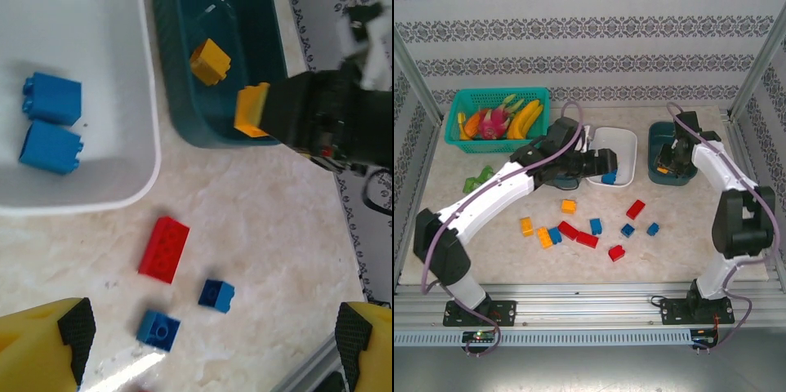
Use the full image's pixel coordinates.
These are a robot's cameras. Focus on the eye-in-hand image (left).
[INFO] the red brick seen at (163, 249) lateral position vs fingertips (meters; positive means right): -0.053
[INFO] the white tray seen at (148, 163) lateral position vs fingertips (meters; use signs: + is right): -0.060
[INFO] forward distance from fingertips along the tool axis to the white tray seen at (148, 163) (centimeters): 20.6
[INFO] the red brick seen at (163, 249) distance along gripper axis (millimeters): 205
